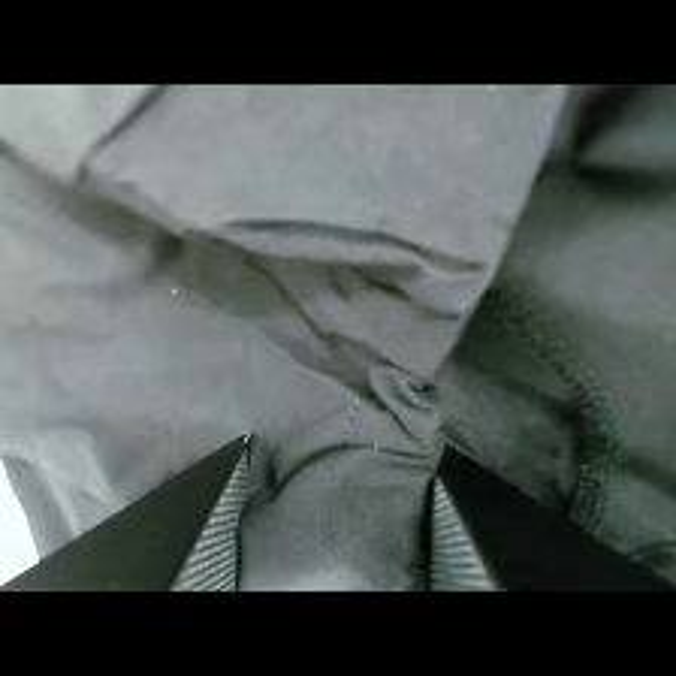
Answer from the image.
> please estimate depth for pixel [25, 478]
About 14.9 cm
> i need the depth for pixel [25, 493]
About 14.7 cm
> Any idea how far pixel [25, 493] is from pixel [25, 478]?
About 0.3 cm
